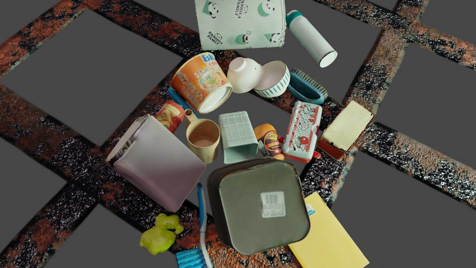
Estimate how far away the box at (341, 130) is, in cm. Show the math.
Edges: (362, 106), (326, 153)
True size ≈ 16.6 cm
Size in the image = √((362 - 326)² + (153 - 106)²) = 59 px
Focal length ≈ 340 px
Depth = focal length · true size / size in the image = 340 · 16.6 / 59 = 95.7 cm
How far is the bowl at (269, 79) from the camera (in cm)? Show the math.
Edges: (271, 61), (271, 97)
True size ≈ 10.8 cm
Size in the image = 97 - 61 = 36 px
Depth = focal length · true size / size in the image = 340 · 10.8 / 36 = 102.0 cm
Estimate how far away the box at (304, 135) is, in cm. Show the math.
Edges: (309, 103), (297, 160)
True size ≈ 16.3 cm
Size in the image = √((309 - 297)² + (160 - 103)²) = 58 px
Depth = focal length · true size / size in the image = 340 · 16.3 / 58 = 95.6 cm
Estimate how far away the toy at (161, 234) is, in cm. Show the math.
Edges: (178, 215), (148, 252)
True size ≈ 10.9 cm
Size in the image = √((178 - 148)² + (252 - 215)²) = 48 px
Depth = focal length · true size / size in the image = 340 · 10.9 / 48 = 77.2 cm
